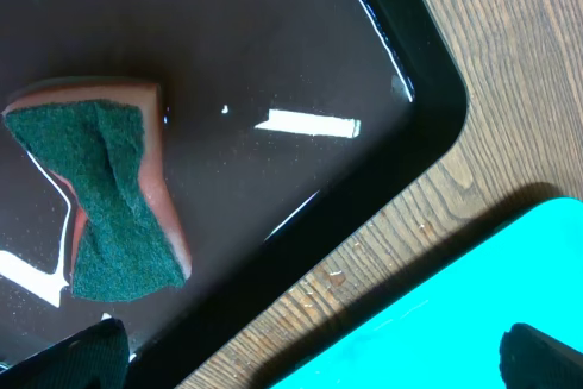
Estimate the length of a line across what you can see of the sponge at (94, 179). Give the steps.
Actual size ≈ 9.5 cm
Edge pixels: (77, 83), (117, 302)
Apparent size = √((117 - 77)² + (302 - 83)²) = 223 px
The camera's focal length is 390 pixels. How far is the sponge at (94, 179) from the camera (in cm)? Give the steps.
Distance from the camera = focal length · actual size / apparent size = 390 · 9.5 / 223 = 16.6 cm
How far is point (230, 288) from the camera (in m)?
0.214
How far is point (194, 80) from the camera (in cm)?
17.3
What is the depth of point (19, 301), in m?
0.186
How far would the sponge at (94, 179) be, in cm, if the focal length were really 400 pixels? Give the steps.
Distance from the camera = focal length · actual size / apparent size = 400 · 9.5 / 223 = 17.0 cm
